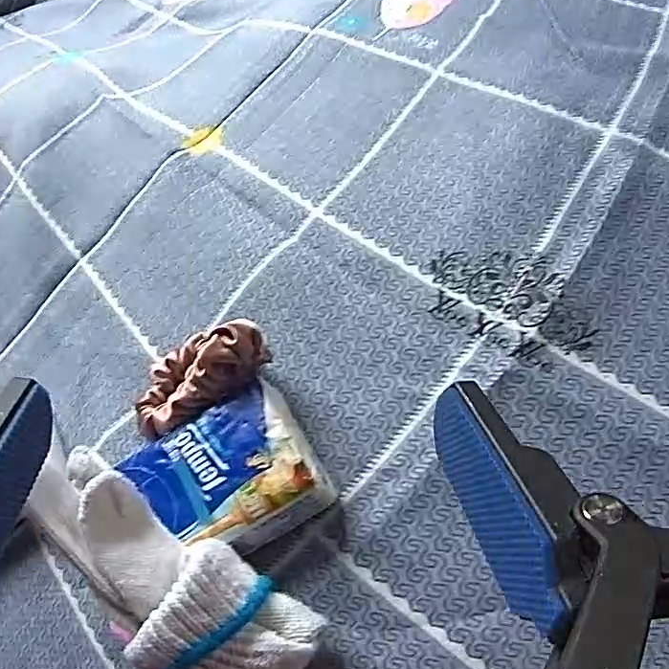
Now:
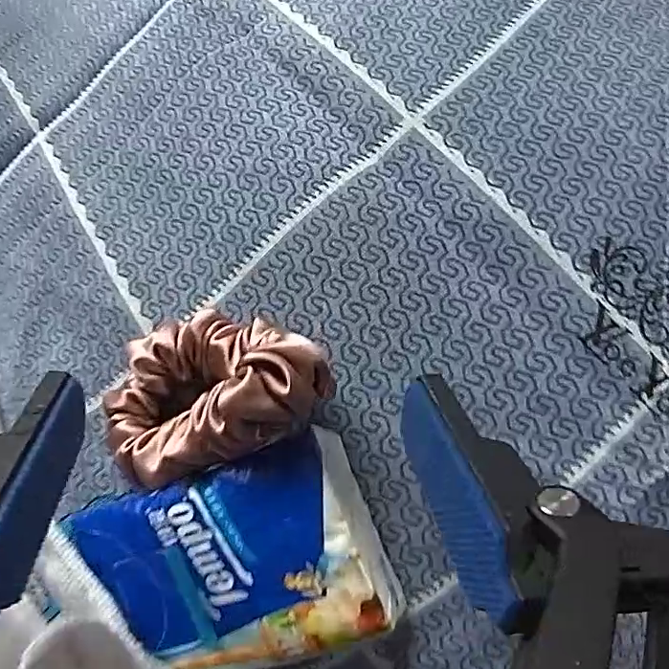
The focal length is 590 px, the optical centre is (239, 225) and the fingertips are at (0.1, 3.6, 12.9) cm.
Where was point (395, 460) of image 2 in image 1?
[320, 405]
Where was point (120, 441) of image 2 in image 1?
[144, 416]
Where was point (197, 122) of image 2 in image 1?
[185, 236]
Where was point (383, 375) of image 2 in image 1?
[307, 357]
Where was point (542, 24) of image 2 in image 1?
[398, 136]
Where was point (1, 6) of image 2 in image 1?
[45, 177]
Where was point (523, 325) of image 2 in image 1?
[391, 312]
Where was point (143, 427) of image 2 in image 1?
[158, 405]
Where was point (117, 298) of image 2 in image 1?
[141, 349]
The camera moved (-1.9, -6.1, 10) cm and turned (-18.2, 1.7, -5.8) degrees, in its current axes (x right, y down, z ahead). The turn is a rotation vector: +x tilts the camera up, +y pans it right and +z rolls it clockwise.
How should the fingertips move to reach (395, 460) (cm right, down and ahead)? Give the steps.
Same point in image 1: (320, 405)
Lens distortion: noticeable, but triangulation still works here
With the camera's turn undone = (320, 405) rotated by (18.2, -1.7, 5.8) degrees = (290, 218)
Parallax in y = 218 - 460 = -242 px
Pixels from centre = 218 - 225 = -7 px
Depth = (focal length * move down - pixels from centre * move ahead) / parallax = (590 * (-6.1) - (-7) * 10) / (-242) = (-3599 - (-70)) / (-242) = -3529 / (-242) = 14.6 cm
Right of the camera ≈ 4.2 cm
Down from the camera ≈ 6.3 cm
From the fingertips = (right, down, depth) - fingertips = (4.2, 6.3, 14.6) - (0.1, 3.6, 12.9) = (4.1, 2.7, 1.7) cm
Between the fingers? no
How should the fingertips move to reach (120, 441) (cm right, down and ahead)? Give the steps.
Same point in image 1: (144, 416)
Lens distortion: noticeable, but triangulation still works here
With the camera's turn undone = (144, 416) rotated by (18.2, -1.7, 5.8) degrees = (122, 212)
Parallax in y = 212 - 441 = -229 px
Pixels from centre = 212 - 225 = -13 px
Depth = (focal length * move down - pixels from centre * move ahead) / parallax = (590 * (-6.1) - (-13) * 10) / (-229) = (-3599 - (-130)) / (-229) = -3469 / (-229) = 15.1 cm
Right of the camera ≈ -3.3 cm
Down from the camera ≈ 5.9 cm
From the fingertips = (right, down, depth) - fingertips = (-3.3, 5.9, 15.1) - (0.1, 3.6, 12.9) = (-3.4, 2.3, 2.2) cm
Between the fingers? no
